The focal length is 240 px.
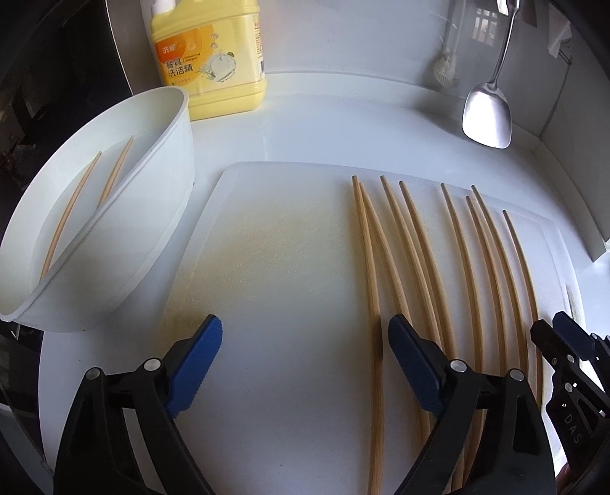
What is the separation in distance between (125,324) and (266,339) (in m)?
0.110

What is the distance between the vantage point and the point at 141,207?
109 mm

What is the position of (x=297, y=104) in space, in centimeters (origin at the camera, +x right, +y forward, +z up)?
(-1.1, 27.7, 20.9)

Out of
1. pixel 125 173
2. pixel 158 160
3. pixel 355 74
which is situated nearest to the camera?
pixel 158 160

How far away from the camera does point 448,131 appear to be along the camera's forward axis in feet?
0.844

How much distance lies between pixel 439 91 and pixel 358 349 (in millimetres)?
388

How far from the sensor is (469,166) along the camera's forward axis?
8.43 inches

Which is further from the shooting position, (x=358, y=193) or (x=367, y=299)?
(x=358, y=193)

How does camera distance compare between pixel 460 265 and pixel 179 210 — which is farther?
pixel 179 210

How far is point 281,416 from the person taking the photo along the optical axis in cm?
9.6

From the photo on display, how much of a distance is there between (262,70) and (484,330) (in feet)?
1.157

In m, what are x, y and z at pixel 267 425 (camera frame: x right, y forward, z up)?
(-0.019, 0.093, -0.086)

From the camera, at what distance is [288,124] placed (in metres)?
0.245

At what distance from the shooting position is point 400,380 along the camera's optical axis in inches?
4.04

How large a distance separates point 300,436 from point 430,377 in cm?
7.1

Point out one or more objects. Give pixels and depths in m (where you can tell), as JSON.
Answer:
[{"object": "yellow dish-soap bottle", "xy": [214, 57]}, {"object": "white oval holder", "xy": [168, 183], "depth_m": 0.130}, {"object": "white cutting board", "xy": [275, 236], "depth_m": 0.150}]

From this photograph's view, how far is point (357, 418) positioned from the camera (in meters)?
0.094

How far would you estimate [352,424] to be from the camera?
0.093 meters
